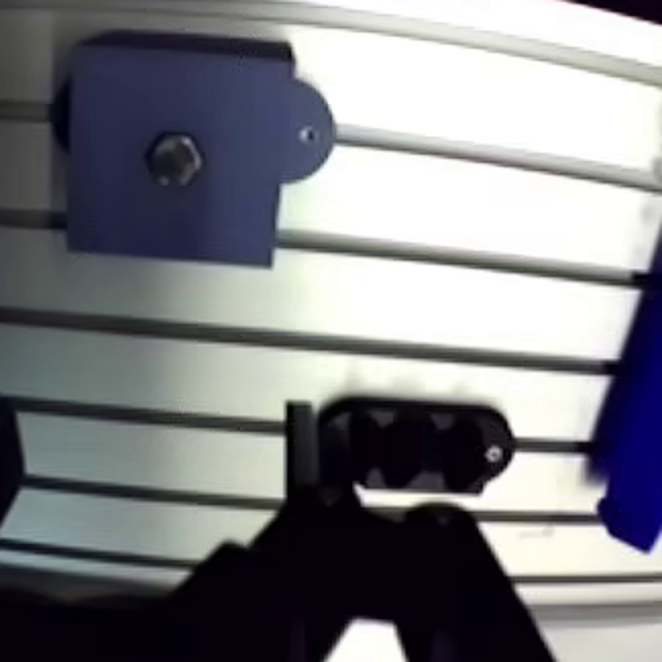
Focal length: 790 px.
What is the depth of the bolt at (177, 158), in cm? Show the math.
True span: about 1.8 cm
Edges: (150, 172), (198, 148)
Span in the image = sqrt((198 - 150)^2 + (172 - 148)^2) = 54 px
Depth = focal length * true span / span in the image = 790 * 1.8 / 54 = 26.3 cm
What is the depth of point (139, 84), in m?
0.246
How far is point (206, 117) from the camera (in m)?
0.252
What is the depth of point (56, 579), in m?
0.440
